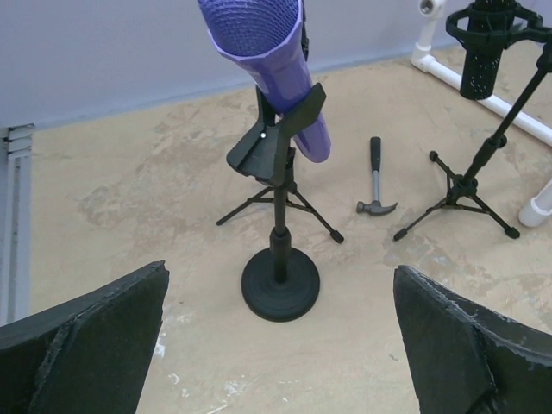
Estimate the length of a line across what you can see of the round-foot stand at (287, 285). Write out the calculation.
Actual size ≈ 10.7 cm
Endpoints: (241, 285), (319, 285)
Size in the image = 319 - 241 = 78 px
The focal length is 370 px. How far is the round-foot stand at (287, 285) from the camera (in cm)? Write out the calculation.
Depth = focal length * actual size / size in the image = 370 * 10.7 / 78 = 50.8 cm
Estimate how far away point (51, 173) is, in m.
0.610
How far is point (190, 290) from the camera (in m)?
0.514
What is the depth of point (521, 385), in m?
0.064
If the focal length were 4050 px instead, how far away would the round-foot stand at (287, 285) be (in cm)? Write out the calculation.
Depth = focal length * actual size / size in the image = 4050 * 10.7 / 78 = 555.6 cm
